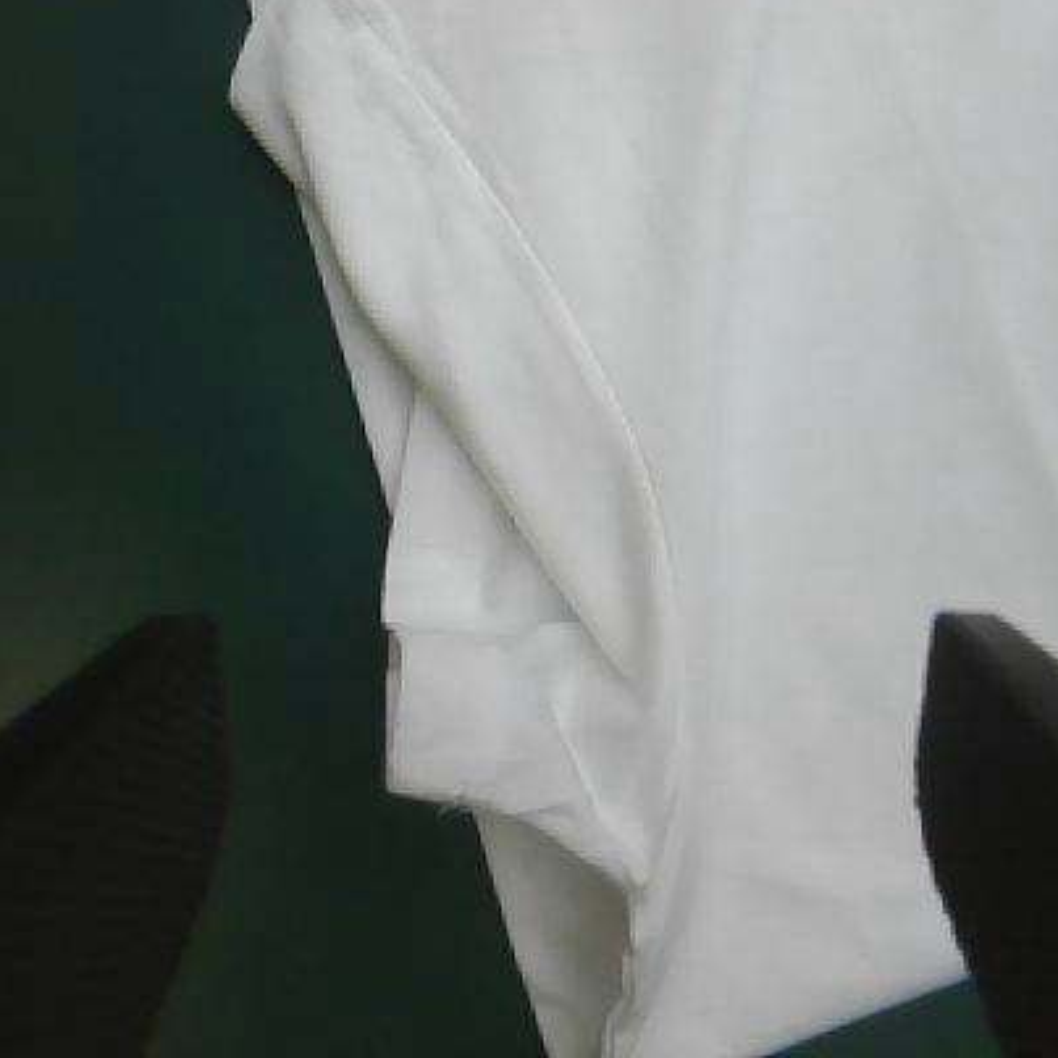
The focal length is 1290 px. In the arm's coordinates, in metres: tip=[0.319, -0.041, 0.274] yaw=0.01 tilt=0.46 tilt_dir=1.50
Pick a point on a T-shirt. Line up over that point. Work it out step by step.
T-shirt: at (875, 206)
Where the gripper would land: (549, 574)
Error right in the picture ≈ 0.085 m
Error up in the picture ≈ 0.088 m
Picture right, in the arm's axes = (cos(yaw), sin(yaw)) = (cos(0.01), sin(0.01)) = (1.000, 0.010)
Picture up, in the arm's axes = (-sin(yaw), cos(yaw)) = (-0.010, 1.000)
Move = error right · picture right + error up · picture up = 0.085 · (1.000, 0.010) + 0.088 · (-0.010, 1.000) = (0.084, 0.089) m
New position = tip + move = (0.319, -0.041) + (0.084, 0.089) = (0.403, 0.048) m
Length of the move = √(0.084² + 0.089²) = 0.122 m
Lined up to begin with (within 0.02 m)? 0.122 ≥ 0.02, so no
